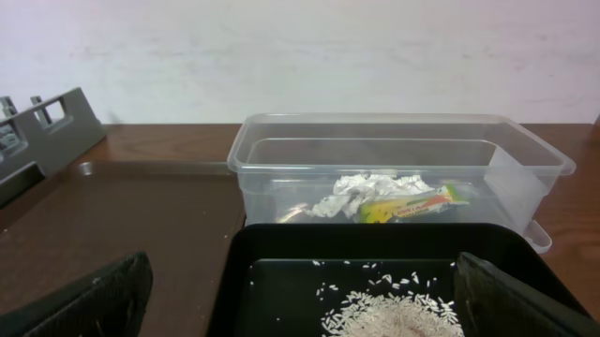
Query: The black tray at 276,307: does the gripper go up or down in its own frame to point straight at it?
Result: down
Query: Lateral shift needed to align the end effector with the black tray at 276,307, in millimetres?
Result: 19 millimetres left
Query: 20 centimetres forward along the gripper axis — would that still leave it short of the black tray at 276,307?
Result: no
